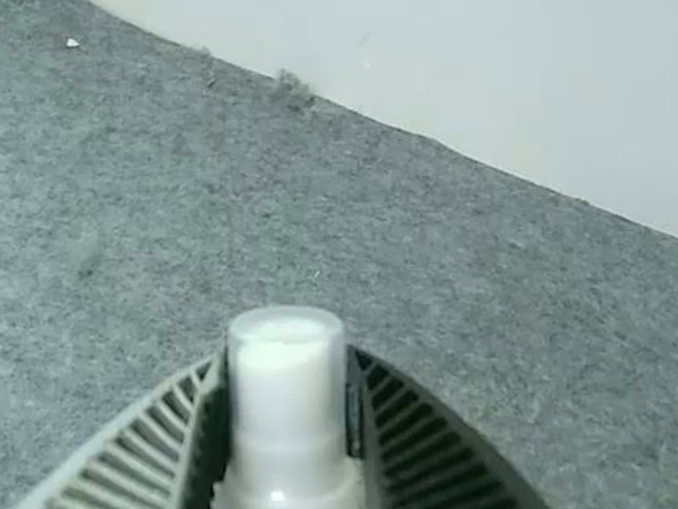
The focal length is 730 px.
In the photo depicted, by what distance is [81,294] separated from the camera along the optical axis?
31.2cm

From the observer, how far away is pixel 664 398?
32.8cm

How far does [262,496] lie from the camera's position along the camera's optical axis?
0.12 metres

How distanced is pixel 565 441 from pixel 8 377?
0.737 feet

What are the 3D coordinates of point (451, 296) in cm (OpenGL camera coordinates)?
(5.3, -2.0, -34.4)

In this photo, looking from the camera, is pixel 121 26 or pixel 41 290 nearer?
pixel 41 290

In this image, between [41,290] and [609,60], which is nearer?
[41,290]

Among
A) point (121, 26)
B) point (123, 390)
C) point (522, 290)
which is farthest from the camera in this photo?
point (121, 26)

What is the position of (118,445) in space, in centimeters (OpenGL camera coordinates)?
(-3.0, -2.6, -9.8)

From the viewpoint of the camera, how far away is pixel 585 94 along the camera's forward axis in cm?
42.9

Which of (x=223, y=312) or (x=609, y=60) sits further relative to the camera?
(x=609, y=60)

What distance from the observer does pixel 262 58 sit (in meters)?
0.49

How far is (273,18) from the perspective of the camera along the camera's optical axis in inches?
18.66

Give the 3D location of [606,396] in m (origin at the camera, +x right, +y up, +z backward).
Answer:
(0.117, -0.062, -0.322)

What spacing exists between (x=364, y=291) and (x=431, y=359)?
0.148 ft

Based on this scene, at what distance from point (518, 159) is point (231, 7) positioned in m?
0.21

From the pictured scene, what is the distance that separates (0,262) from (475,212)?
0.23m

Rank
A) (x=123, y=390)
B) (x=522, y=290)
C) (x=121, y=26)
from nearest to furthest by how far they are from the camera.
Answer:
(x=123, y=390) → (x=522, y=290) → (x=121, y=26)

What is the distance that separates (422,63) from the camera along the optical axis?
1.491 ft

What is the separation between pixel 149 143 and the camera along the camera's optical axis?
0.39m

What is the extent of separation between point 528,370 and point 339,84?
23.7 centimetres

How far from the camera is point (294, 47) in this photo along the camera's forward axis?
476 millimetres
